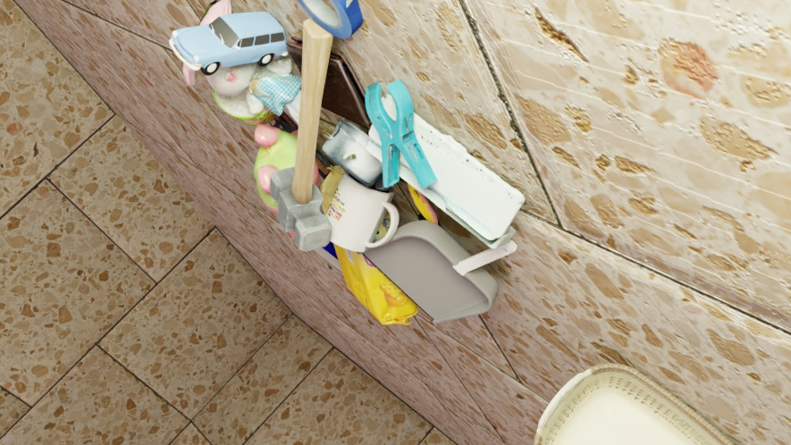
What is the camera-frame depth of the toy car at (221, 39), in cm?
98.0
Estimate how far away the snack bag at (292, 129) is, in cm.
134.4
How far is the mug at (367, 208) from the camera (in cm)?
110.9
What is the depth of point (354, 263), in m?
1.23
